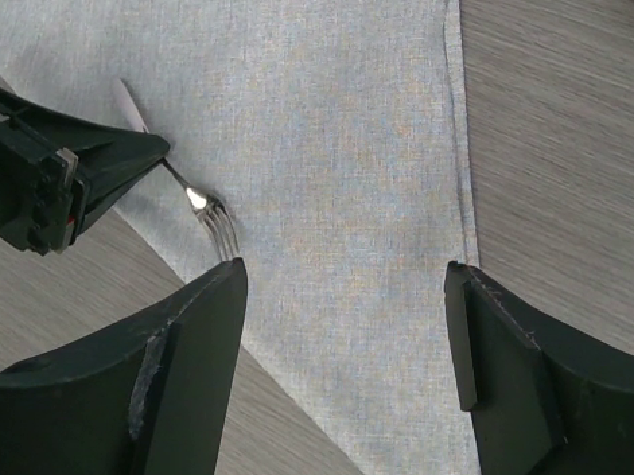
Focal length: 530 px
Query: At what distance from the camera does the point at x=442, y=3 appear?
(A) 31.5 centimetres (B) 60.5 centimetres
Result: (A) 31.5 centimetres
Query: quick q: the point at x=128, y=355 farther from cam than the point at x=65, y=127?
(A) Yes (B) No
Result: (B) No
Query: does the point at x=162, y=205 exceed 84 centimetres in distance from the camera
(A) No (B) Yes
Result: (A) No
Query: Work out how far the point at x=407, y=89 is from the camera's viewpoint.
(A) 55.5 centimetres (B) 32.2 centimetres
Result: (B) 32.2 centimetres
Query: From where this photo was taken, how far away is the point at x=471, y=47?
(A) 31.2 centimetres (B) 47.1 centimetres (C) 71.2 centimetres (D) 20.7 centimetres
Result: (A) 31.2 centimetres
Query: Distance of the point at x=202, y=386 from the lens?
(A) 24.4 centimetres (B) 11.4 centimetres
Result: (B) 11.4 centimetres
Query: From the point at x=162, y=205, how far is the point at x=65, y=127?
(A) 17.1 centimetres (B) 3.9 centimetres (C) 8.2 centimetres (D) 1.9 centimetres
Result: (C) 8.2 centimetres
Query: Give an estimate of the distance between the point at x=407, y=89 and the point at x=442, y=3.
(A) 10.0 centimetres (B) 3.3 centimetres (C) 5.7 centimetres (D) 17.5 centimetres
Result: (C) 5.7 centimetres
